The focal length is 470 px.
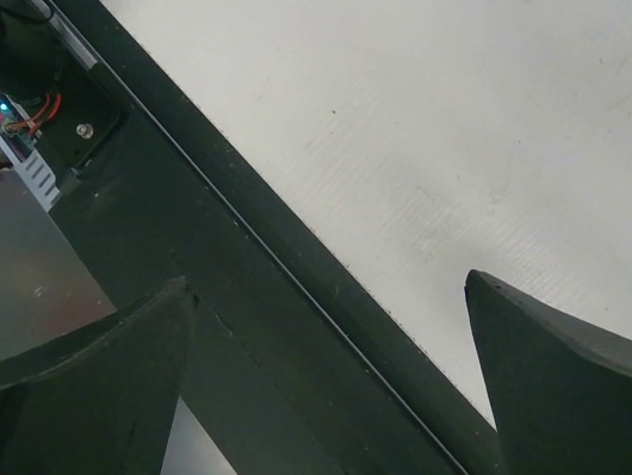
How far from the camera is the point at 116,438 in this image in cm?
9.8

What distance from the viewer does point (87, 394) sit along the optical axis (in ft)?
0.284

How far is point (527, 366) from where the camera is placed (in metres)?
0.102

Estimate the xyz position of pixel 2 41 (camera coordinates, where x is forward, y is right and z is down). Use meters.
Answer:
(0.354, -0.235, -0.148)

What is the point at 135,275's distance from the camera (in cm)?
38.8

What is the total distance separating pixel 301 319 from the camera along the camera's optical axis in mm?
347

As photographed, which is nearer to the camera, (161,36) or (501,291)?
(501,291)

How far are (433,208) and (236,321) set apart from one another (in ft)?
0.558

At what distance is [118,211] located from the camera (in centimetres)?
39.7

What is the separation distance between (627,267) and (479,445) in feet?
0.495

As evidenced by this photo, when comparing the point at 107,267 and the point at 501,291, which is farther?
the point at 107,267

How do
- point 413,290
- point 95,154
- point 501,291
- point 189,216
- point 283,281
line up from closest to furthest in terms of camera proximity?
point 501,291 → point 413,290 → point 283,281 → point 189,216 → point 95,154

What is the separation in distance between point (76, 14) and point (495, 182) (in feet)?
1.335

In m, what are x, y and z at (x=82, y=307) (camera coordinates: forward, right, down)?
(0.402, -0.198, 0.059)

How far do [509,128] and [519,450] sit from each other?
25.5 centimetres

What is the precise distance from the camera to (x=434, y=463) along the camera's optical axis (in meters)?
0.312

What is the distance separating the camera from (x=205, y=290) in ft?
1.211

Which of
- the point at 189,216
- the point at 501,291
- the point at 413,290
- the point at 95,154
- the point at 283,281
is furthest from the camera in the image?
the point at 95,154

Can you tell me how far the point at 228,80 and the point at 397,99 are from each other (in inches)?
5.56

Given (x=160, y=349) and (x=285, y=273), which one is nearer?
(x=160, y=349)

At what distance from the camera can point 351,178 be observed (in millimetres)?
344

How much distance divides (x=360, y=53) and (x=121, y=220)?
9.38 inches

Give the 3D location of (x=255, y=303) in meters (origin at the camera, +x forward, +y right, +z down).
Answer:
(0.357, -0.046, 0.050)
